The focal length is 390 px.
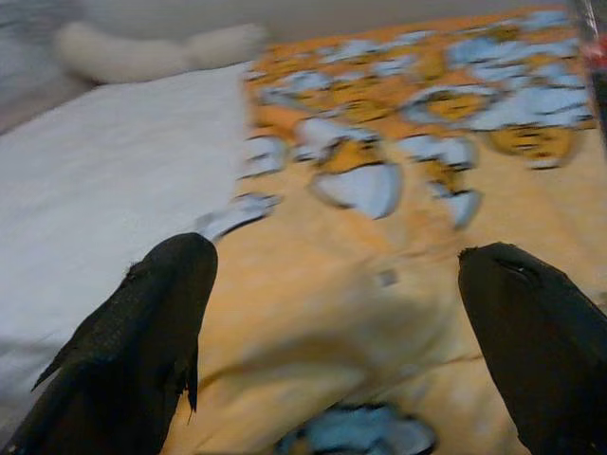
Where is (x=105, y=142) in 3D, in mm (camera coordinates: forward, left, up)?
(914, 473, 204)

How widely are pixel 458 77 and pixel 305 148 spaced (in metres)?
0.430

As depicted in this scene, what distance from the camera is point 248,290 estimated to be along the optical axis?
0.903 ft

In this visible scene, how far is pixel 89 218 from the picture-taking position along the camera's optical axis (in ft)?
2.042

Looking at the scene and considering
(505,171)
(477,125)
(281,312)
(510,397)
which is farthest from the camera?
(477,125)

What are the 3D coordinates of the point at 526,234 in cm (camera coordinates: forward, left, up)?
(39.1, -22.1, -0.6)

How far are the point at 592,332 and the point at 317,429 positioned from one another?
0.948 feet

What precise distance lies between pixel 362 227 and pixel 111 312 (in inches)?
14.46

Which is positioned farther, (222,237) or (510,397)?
(222,237)

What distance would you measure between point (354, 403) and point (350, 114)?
534 millimetres

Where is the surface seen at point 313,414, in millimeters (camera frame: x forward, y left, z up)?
(260, -4, -124)

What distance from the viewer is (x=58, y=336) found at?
0.425 metres

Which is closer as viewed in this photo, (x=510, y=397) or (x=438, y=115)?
(x=510, y=397)

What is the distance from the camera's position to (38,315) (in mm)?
460

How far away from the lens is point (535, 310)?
0.071m

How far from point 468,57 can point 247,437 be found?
0.911m

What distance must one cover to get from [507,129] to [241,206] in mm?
396

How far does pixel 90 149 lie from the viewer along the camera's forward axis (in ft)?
2.944

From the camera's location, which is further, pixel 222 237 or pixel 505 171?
pixel 505 171

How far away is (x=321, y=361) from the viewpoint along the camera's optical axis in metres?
0.258

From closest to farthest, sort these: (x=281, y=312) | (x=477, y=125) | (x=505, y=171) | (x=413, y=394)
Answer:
(x=281, y=312) < (x=413, y=394) < (x=505, y=171) < (x=477, y=125)

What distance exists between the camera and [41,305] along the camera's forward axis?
47.1cm

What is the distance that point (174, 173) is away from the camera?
0.695 meters
